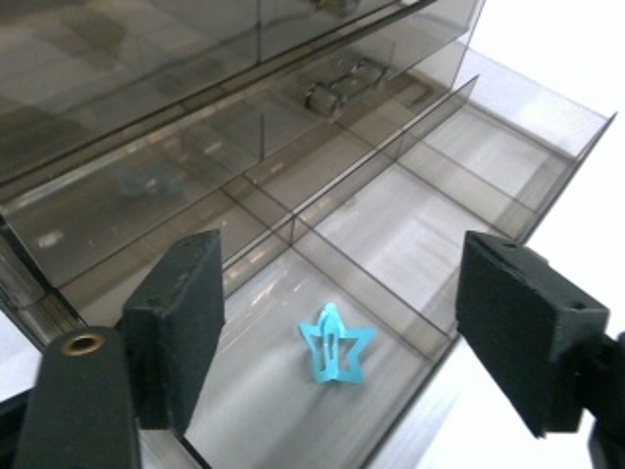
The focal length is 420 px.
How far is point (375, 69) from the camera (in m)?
0.15
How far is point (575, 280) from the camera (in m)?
0.17
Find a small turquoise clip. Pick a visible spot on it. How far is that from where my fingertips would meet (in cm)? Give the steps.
Where the fingertips would meet: pixel (343, 258), depth ~ 11.2 cm
Small turquoise clip: pixel (331, 331), depth ~ 14.0 cm
Forward = object depth - fingertip depth = 14.0 - 11.2 = 2.8 cm
Right of the fingertips ~ -0.1 cm
Down from the fingertips ~ 2.6 cm
Straight-line distance = sqrt(forward**2 + right**2 + down**2) = sqrt(2.8**2 + (-0.1)**2 + 2.6**2) = 3.8 cm
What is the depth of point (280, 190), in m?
0.18
